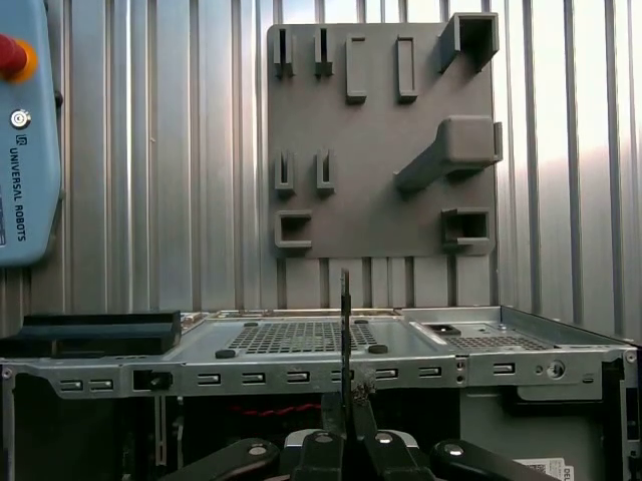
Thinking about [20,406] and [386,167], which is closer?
[20,406]

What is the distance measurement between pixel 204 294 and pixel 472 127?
263 millimetres

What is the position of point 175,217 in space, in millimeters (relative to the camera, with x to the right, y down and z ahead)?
(-133, -26, 366)

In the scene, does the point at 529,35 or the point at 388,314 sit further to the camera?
the point at 529,35

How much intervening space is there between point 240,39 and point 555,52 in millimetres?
298

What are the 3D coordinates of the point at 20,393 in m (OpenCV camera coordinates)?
(-0.165, 0.081, 0.216)

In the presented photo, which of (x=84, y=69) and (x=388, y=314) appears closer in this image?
(x=388, y=314)

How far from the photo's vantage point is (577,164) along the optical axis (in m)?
0.370

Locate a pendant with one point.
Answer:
(25, 130)

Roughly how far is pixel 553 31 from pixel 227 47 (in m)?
0.309

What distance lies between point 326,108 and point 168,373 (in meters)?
0.266

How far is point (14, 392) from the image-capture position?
20.4 centimetres

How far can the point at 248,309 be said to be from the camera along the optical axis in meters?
0.365

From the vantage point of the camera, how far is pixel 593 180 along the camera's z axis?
0.370m

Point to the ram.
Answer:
(344, 321)

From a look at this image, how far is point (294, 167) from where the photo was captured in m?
0.362

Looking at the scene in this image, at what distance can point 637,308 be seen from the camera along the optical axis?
368 millimetres

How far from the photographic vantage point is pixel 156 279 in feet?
1.195

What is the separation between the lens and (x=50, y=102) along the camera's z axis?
336mm
